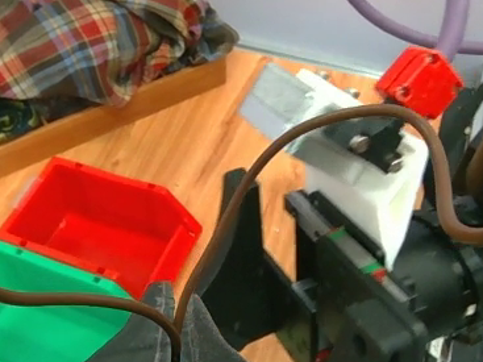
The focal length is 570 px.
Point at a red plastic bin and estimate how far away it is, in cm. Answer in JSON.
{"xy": [104, 223], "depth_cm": 67.2}
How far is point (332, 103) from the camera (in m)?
0.184
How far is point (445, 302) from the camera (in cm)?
22.7
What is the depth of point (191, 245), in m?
0.617
